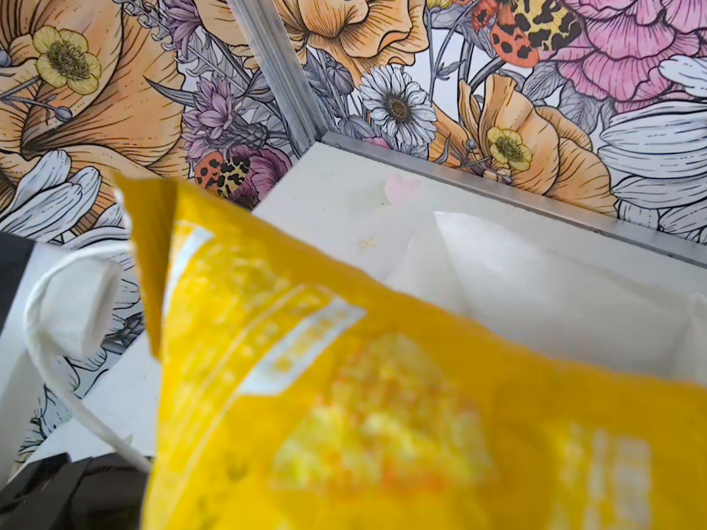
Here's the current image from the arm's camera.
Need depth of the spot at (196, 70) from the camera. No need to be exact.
62 centimetres from the camera.
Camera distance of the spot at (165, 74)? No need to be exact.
The camera is 59 centimetres from the spot at (165, 74).
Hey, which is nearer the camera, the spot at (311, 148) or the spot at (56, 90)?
The spot at (56, 90) is in front.
